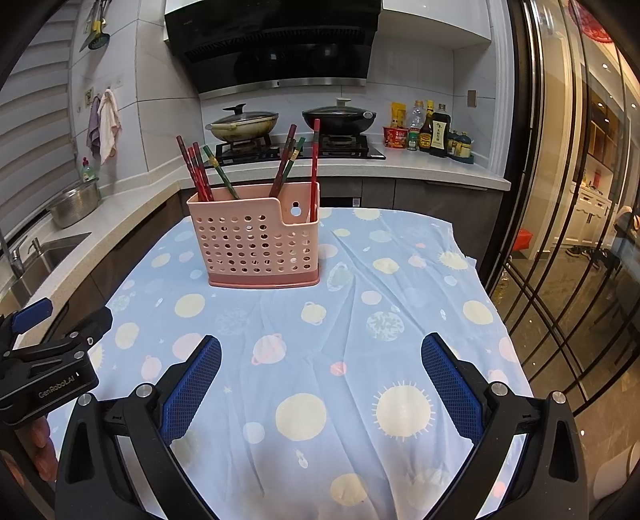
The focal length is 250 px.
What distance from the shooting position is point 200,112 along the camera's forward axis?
1.067 metres

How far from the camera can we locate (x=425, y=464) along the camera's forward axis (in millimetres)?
168

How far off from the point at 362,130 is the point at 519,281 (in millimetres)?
939

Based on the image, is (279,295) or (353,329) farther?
(279,295)

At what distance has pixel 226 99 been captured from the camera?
1048mm

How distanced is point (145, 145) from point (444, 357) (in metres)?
1.073

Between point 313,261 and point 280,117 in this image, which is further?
point 280,117

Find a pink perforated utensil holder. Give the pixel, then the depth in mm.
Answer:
[255,240], 330 mm

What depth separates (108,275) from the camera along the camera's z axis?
0.458 metres

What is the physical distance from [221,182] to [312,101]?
72.2cm

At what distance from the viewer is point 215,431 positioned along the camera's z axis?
0.648 feet

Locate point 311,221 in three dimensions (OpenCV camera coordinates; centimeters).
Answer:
(-1.6, -7.0, 35.9)

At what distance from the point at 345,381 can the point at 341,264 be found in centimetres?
21.7

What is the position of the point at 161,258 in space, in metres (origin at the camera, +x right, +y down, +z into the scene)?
(-0.338, -0.023, 0.447)

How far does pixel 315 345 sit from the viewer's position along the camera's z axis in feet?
0.962

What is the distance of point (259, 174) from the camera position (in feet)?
2.546

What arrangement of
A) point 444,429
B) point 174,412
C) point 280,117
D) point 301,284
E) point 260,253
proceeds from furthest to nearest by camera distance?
point 280,117 > point 301,284 > point 260,253 > point 444,429 > point 174,412

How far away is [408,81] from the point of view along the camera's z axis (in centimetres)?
100.1
